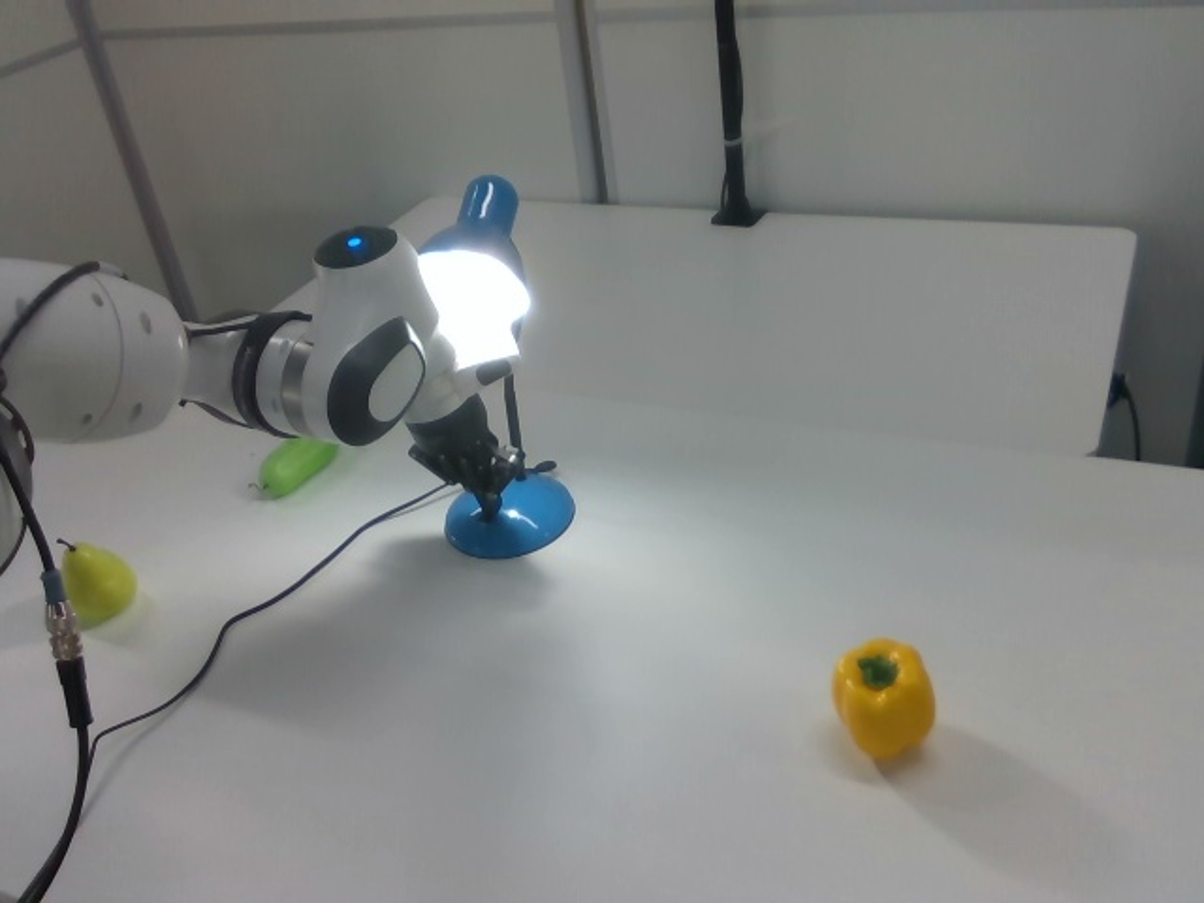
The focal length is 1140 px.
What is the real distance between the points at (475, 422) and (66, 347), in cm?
45.7
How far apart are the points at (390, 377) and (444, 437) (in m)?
0.151
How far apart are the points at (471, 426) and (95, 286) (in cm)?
42.7
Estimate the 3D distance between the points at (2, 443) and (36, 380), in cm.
6.7
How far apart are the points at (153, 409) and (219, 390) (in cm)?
21.7
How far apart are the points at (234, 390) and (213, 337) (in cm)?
4.5
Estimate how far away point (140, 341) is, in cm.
69.2
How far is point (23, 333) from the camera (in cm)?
63.3
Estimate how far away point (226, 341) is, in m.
0.927
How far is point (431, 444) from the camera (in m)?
1.066
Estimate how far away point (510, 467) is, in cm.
109.7
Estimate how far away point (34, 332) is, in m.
0.638
